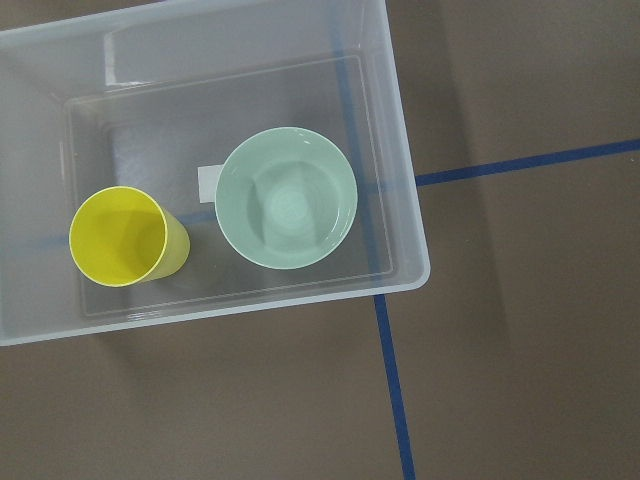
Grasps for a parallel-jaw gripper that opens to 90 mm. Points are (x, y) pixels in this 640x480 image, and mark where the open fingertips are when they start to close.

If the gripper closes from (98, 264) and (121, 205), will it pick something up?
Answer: No

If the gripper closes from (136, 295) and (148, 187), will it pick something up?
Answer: Yes

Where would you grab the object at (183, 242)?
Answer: [[118, 293], [150, 188]]

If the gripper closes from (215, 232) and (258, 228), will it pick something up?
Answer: Yes

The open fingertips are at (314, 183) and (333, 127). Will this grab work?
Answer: Yes

